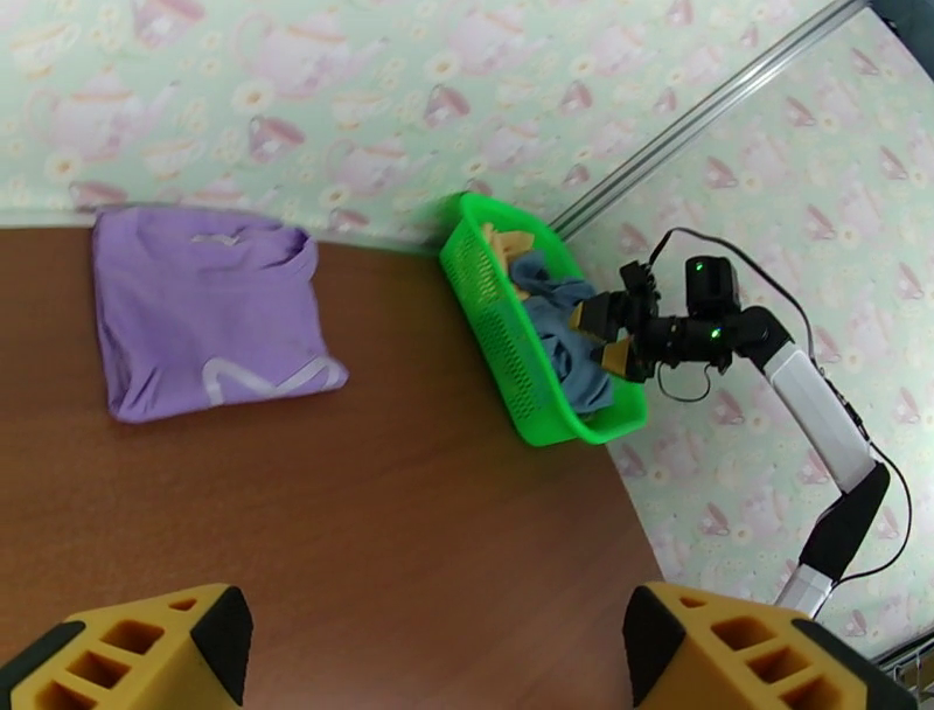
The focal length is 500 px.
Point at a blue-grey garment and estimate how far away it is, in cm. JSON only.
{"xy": [549, 306], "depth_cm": 69.4}
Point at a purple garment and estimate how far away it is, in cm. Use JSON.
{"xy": [206, 299], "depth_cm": 35.4}
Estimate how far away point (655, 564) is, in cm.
67.8
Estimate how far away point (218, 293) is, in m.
0.36
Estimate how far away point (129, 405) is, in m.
0.28
